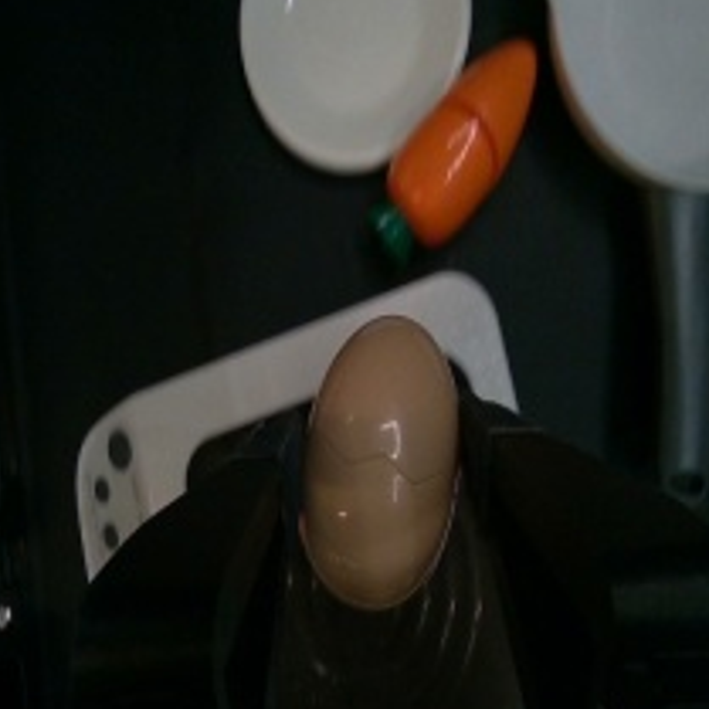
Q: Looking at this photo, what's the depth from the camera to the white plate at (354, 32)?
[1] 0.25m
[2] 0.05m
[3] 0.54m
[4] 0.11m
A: 1
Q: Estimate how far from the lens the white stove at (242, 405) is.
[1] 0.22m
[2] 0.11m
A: 1
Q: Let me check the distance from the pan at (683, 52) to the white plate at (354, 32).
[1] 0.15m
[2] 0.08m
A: 1
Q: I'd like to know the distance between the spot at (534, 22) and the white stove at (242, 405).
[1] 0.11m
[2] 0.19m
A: 2
